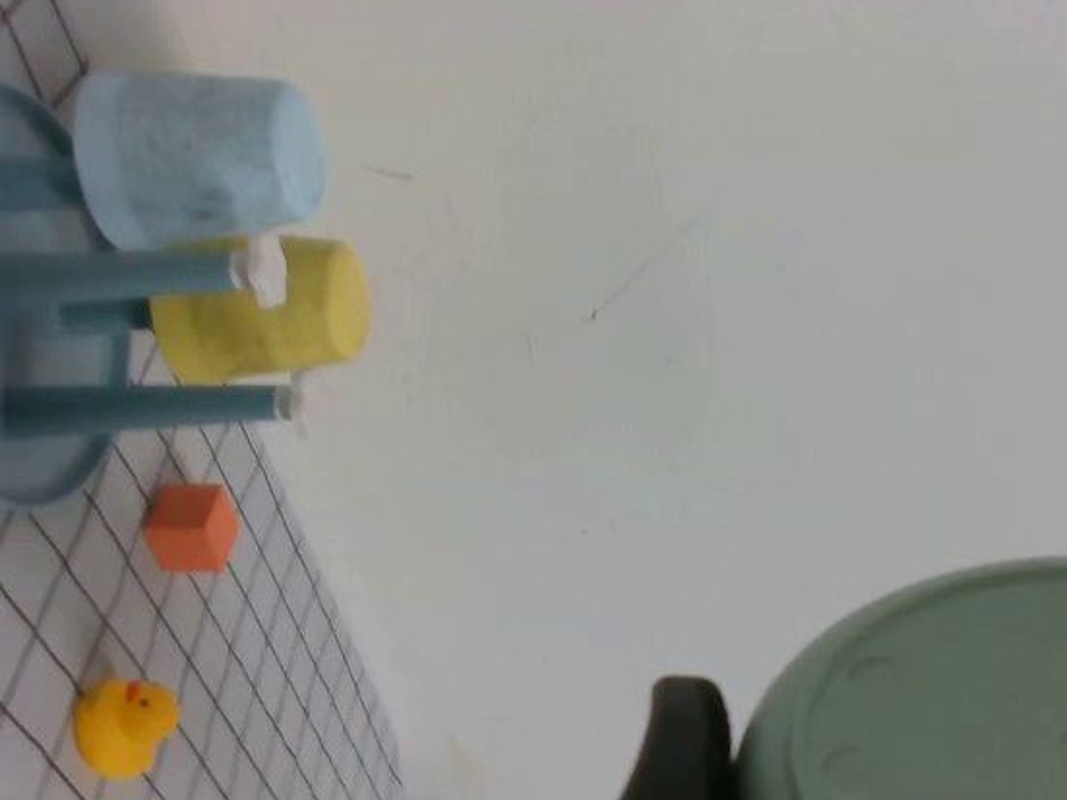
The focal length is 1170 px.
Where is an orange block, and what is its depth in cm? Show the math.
Position in the image: (190, 525)
Opposite edges: (142, 527), (237, 527)
Size in the image = 237 - 142 = 95 px
Actual size ~ 5.2 cm
Depth = focal length * actual size / size in the image = 1170 * 5.2 / 95 = 64.0 cm
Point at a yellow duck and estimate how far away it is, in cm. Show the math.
Position in the image: (126, 725)
Opposite edges: (118, 778), (129, 680)
Size in the image = sqrt((129 - 118)**2 + (778 - 680)**2) = 99 px
Actual size ~ 4.8 cm
Depth = focal length * actual size / size in the image = 1170 * 4.8 / 99 = 56.7 cm
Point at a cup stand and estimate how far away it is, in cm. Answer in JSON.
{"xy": [30, 471], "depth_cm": 55.1}
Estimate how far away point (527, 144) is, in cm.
66.6
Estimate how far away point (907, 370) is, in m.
0.743
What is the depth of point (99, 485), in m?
0.601
